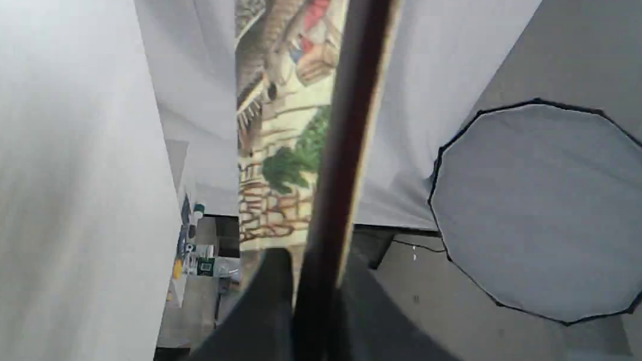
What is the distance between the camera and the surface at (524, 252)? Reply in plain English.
1.95 m, roughly.

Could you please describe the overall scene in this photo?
A dark reddish-brown bar and a panel with a colourful printed picture are held up close to the camera, with blurry dark shapes at the bottom edge. Behind them are pale cloth-like surfaces, a pale many-sided panel with a dark rim on the right, and some small items on the left.

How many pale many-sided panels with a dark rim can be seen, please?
Just one.

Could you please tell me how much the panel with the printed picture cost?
Sorry, the photo can't show its price.

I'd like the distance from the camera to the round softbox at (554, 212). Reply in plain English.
Somewhere near 1.98 m.

